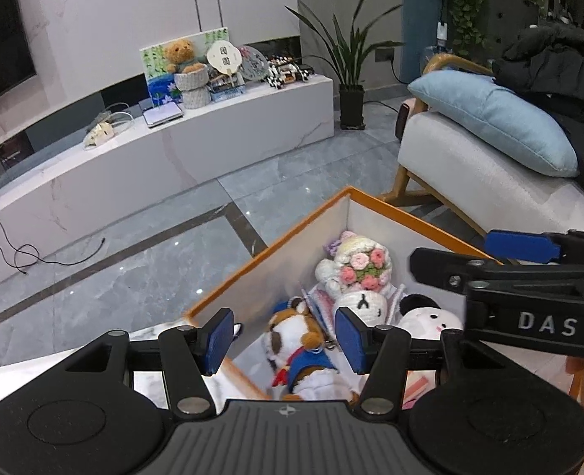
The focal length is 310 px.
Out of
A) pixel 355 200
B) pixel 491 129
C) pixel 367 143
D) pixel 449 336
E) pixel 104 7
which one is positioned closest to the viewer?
pixel 449 336

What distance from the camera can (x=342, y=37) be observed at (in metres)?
1.302

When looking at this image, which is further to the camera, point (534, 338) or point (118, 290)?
point (118, 290)

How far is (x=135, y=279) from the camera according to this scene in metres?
0.949

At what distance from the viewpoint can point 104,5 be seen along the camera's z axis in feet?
2.677

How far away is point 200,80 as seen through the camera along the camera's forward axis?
3.646 feet

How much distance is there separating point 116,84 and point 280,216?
93.9 centimetres

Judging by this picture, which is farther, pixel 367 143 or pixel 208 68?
pixel 367 143

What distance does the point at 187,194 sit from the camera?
4.150ft

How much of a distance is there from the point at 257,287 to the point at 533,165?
572 millimetres

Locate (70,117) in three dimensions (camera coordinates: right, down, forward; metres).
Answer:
(-0.980, -0.535, 1.056)

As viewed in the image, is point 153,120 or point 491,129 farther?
point 153,120

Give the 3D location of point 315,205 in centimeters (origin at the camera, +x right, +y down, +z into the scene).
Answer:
(8.5, -11.7, 114.6)

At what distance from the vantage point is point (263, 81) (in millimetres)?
1328

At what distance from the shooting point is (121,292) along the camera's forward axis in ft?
2.989

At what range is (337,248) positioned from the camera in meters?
0.339

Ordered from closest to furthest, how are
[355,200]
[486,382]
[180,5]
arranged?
[486,382] < [355,200] < [180,5]

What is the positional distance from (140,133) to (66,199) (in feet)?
1.313

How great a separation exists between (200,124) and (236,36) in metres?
0.499

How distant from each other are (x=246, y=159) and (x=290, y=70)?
459 millimetres

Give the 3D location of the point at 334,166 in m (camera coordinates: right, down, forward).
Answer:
(0.187, -0.309, 1.331)

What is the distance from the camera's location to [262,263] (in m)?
0.274

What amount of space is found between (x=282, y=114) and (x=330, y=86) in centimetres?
27.8
